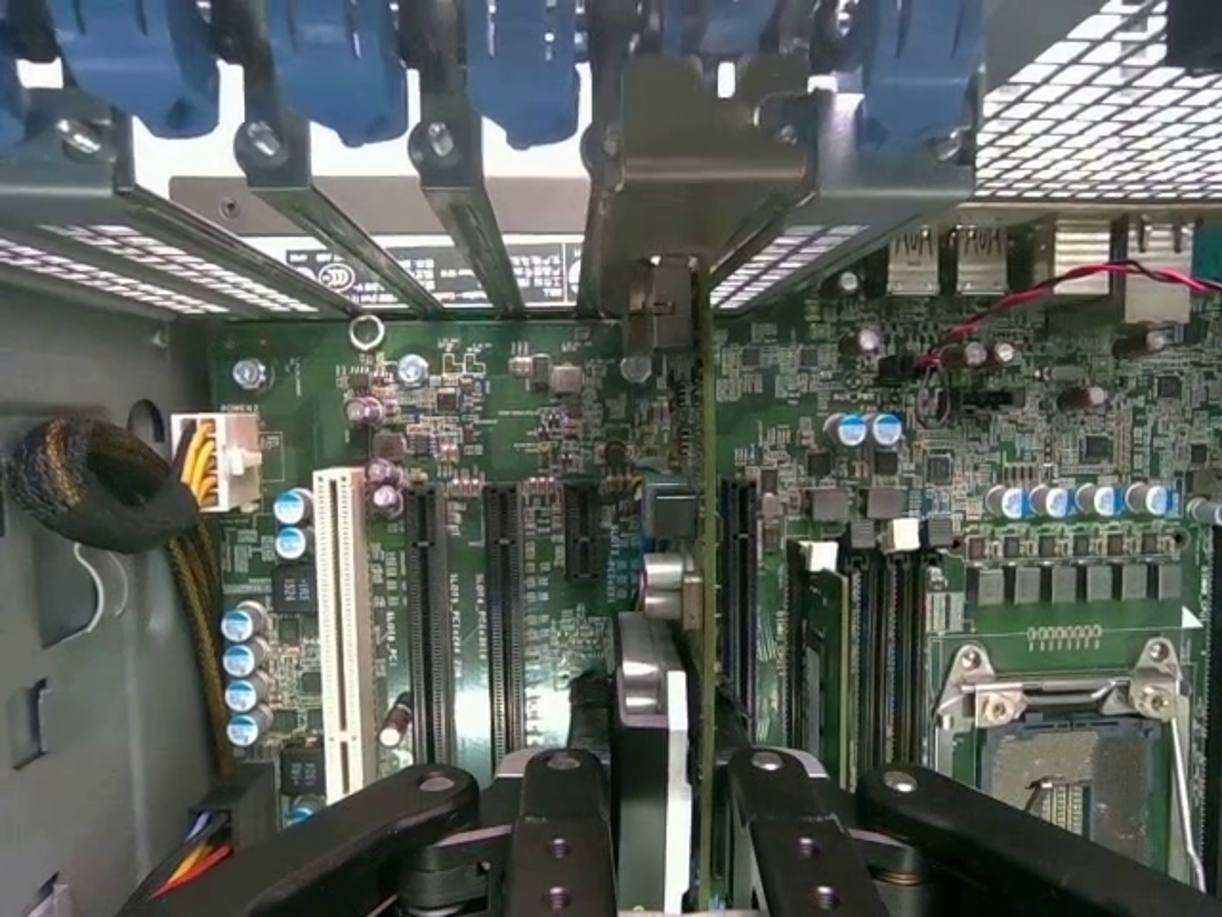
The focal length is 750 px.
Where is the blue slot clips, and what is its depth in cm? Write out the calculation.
Pixel: (518, 67)
Edges: (467, 76), (576, 71)
Size in the image = √((576 − 467)² + (76 − 71)²) = 109 px
Physical size ≈ 1.1 cm
Distance = focal length × physical size / size in the image = 750 × 1.1 / 109 = 7.6 cm
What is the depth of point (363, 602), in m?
0.192
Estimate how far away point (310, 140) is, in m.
0.087
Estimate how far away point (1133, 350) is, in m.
0.201
